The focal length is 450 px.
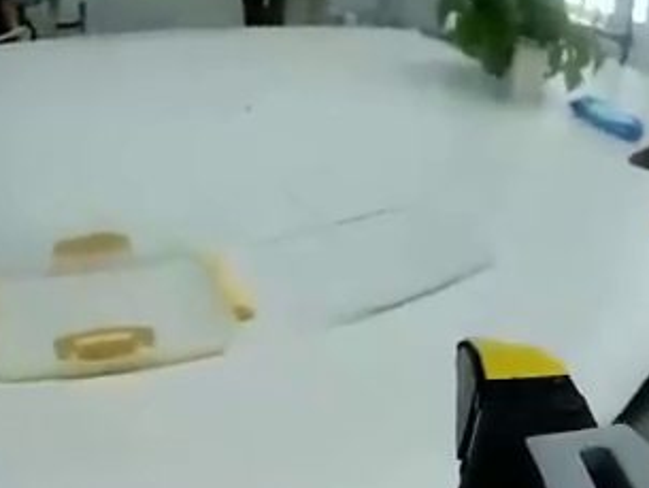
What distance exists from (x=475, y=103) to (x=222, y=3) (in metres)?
0.763

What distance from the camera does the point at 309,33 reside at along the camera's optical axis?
118.3 centimetres

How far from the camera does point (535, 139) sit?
2.233ft

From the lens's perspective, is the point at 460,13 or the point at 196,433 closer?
the point at 196,433

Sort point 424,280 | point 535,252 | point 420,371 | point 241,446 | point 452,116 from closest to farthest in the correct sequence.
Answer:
point 241,446, point 420,371, point 424,280, point 535,252, point 452,116

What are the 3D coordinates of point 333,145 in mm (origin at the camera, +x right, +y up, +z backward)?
(12, 122, -564)

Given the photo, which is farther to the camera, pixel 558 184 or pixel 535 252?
pixel 558 184

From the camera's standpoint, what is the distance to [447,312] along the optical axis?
13.77 inches

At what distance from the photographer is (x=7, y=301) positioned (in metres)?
0.273

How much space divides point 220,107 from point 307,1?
317.5 centimetres

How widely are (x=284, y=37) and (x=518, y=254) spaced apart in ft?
3.017

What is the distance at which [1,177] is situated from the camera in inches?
15.47

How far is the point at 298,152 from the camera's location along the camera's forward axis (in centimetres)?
53.4

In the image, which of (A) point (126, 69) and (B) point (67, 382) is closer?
(B) point (67, 382)

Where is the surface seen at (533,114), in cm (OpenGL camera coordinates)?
(42.2, 22.1, -79.7)

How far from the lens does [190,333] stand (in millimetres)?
295

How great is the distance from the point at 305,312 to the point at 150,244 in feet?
0.472

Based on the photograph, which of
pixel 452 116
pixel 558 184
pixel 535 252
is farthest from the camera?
pixel 452 116

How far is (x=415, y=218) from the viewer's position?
45.1 centimetres

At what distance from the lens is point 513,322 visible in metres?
0.346

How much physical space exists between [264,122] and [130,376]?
424mm

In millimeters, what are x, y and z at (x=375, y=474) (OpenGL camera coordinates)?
(37, -132, -236)

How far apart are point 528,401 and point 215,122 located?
0.563 m
